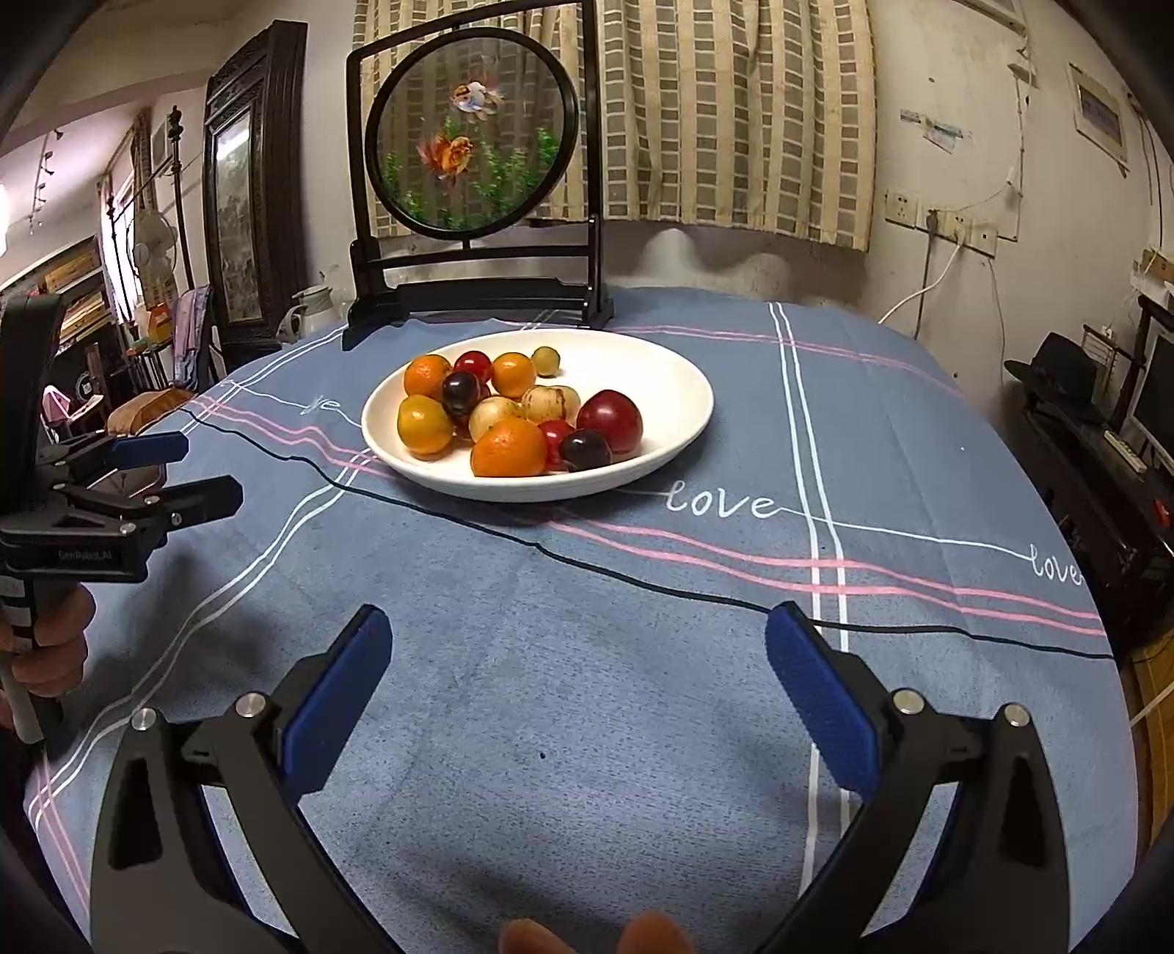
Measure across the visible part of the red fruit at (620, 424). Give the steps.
Real size ≈ 4.0 cm
Opposite edges: (587, 400), (640, 439)
Apparent size = √((640 − 587)² + (439 − 400)²) = 66 px
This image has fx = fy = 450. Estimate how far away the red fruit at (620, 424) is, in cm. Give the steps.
Distance = focal length × real size / apparent size = 450 × 4.0 / 66 = 27.3 cm
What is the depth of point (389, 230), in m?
1.16
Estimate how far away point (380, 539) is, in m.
0.24
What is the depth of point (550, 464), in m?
0.27
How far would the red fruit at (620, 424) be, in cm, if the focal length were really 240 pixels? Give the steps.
Distance = focal length × real size / apparent size = 240 × 4.0 / 66 = 14.5 cm
